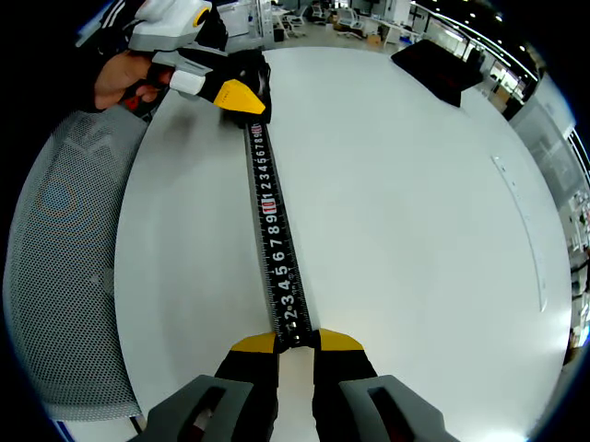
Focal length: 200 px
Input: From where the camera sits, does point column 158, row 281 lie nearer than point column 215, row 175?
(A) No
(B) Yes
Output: B
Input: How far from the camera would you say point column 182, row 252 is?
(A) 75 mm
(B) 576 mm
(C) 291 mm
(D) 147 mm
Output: D
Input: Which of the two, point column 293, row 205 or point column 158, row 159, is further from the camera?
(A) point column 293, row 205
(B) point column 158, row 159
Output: B
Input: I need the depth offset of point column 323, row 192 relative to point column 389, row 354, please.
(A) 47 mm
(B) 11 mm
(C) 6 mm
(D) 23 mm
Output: A
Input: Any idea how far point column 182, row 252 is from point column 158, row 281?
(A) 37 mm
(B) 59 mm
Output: A
